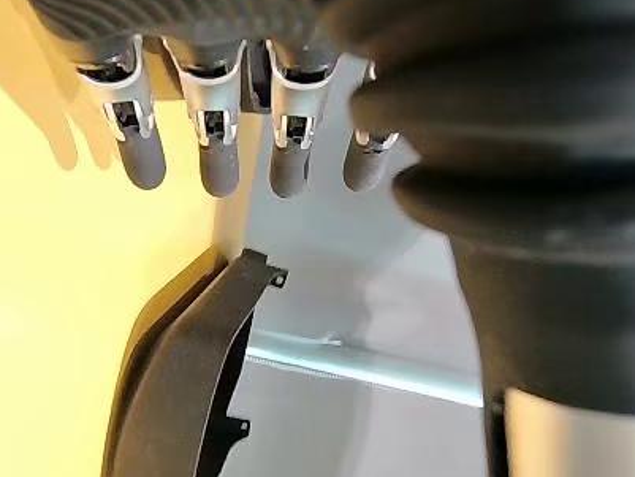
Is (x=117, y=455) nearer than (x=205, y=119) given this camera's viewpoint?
No

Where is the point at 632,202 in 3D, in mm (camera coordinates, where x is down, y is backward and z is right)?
(-3, -47, 28)

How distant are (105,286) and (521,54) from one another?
0.19 metres

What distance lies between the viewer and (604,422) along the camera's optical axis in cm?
5.5

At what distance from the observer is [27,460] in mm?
158

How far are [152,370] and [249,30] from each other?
18.0 centimetres

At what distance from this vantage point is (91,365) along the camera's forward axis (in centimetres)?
19.7

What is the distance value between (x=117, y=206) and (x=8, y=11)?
94 millimetres

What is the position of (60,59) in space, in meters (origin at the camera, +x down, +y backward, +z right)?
(-0.054, -0.141, -0.078)

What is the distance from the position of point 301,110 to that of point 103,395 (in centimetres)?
16.5

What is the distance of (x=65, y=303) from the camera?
0.17 meters

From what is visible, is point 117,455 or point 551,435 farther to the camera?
point 117,455

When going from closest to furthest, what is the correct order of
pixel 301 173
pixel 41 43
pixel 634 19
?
pixel 634 19
pixel 41 43
pixel 301 173

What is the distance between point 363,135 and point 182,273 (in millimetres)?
204

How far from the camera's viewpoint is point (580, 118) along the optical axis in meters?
0.05

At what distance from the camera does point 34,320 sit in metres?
0.15

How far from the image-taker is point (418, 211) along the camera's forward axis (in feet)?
0.21

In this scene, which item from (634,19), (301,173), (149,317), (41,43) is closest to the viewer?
(634,19)

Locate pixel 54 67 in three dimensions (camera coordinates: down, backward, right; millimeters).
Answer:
(-51, -140, -79)

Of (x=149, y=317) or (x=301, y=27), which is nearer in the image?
(x=301, y=27)

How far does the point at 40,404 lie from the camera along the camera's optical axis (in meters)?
0.16

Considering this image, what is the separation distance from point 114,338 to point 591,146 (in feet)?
0.71

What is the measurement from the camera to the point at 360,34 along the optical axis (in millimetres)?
61
